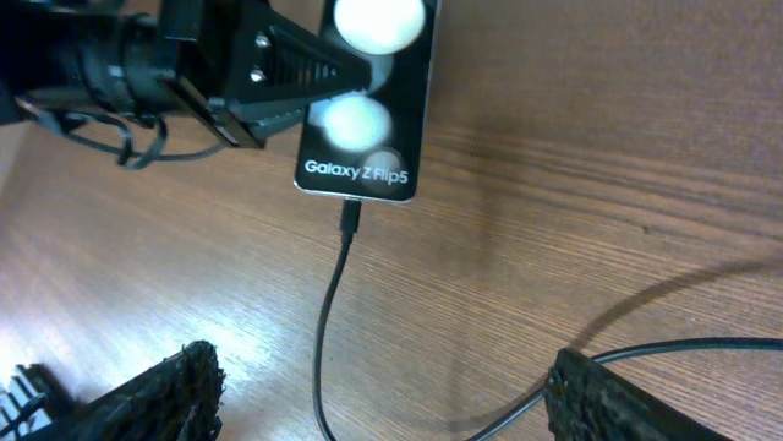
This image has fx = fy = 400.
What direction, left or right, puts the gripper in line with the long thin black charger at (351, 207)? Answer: left
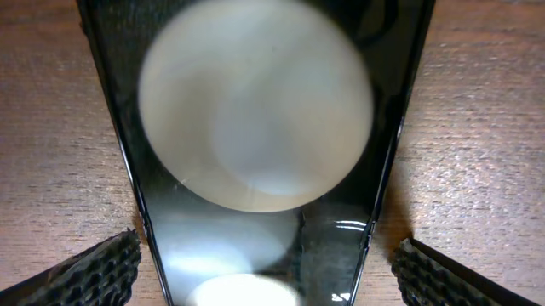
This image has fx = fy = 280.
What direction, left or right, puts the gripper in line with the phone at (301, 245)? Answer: right
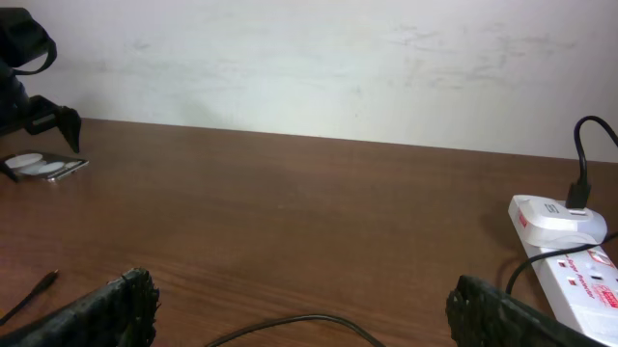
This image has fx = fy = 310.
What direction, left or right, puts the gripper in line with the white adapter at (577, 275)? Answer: right
